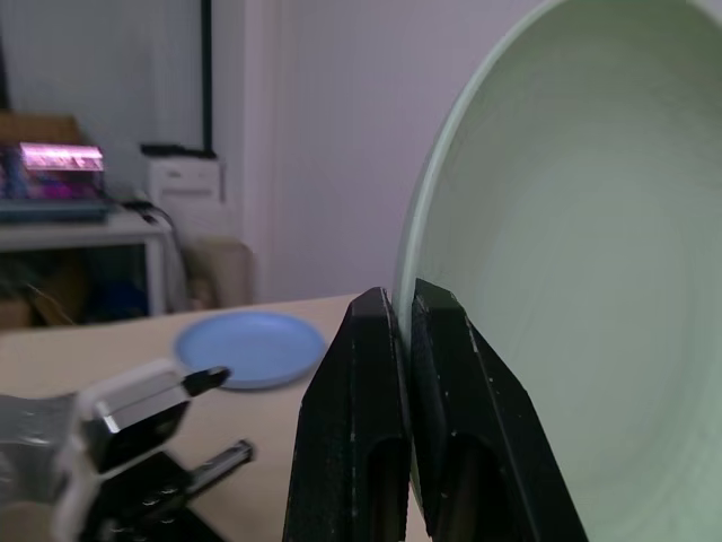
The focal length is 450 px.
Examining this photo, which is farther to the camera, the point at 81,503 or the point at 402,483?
the point at 81,503

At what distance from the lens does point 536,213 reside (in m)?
0.122

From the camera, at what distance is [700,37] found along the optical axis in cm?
12.4

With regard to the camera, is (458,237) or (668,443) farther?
(668,443)

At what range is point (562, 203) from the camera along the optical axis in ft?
0.414

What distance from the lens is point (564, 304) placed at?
12.7 cm

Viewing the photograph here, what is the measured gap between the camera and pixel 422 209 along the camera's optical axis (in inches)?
3.17

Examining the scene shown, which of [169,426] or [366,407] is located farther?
[169,426]

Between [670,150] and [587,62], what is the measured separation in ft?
0.164

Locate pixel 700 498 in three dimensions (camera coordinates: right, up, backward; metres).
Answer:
(0.115, -0.076, -0.147)

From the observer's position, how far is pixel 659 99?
135 mm

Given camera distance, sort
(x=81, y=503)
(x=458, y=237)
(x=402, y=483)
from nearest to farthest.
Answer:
(x=402, y=483) → (x=458, y=237) → (x=81, y=503)

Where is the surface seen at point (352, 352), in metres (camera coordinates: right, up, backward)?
(0.000, -0.013, -0.069)

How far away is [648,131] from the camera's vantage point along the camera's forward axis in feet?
0.452

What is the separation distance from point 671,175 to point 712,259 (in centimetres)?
3.4

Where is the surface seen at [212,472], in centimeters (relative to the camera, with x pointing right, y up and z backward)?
(-8.5, -12.0, -26.4)

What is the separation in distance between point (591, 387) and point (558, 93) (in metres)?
0.087

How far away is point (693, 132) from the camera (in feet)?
0.468

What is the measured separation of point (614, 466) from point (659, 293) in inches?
2.32

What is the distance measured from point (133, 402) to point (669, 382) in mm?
218

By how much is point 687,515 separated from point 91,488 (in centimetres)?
25.7

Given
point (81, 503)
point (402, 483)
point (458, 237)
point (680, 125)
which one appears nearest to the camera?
point (402, 483)

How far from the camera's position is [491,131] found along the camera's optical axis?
10.8 cm
